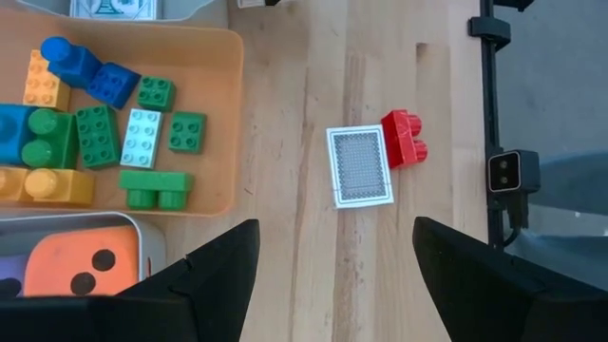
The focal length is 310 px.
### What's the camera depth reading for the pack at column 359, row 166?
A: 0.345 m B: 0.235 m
A: 0.345 m

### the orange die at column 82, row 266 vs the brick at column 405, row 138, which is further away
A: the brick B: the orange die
A: the brick

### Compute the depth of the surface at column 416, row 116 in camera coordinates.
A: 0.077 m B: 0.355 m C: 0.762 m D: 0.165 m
B: 0.355 m

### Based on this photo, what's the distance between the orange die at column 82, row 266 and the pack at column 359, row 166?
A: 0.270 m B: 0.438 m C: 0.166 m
A: 0.270 m

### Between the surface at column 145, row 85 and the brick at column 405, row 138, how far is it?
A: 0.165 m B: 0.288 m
B: 0.288 m

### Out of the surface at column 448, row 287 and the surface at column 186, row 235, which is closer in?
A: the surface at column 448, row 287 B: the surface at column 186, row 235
A: the surface at column 448, row 287

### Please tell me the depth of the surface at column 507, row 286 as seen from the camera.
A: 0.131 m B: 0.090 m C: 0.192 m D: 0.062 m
D: 0.062 m

